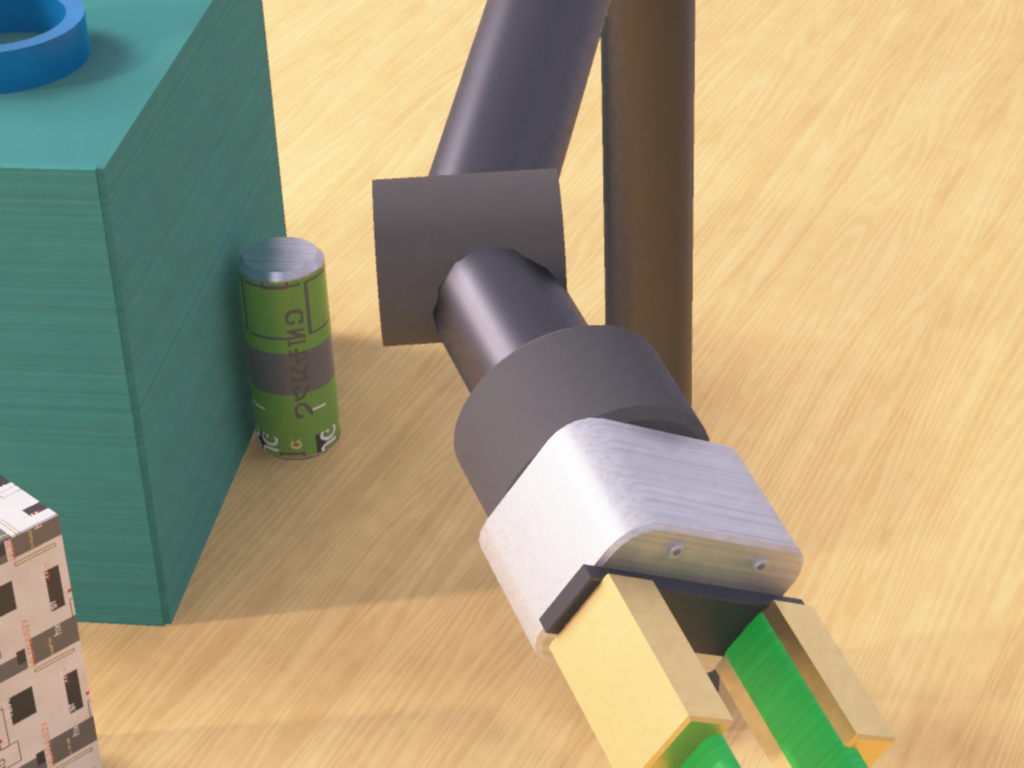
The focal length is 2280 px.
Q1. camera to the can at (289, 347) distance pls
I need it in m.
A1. 1.38 m

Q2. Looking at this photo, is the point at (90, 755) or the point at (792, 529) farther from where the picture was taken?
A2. the point at (792, 529)

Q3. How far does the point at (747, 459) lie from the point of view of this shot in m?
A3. 1.41 m

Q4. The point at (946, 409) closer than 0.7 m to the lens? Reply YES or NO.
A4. NO

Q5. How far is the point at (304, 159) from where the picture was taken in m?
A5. 1.79 m

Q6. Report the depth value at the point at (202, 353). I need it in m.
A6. 1.33 m

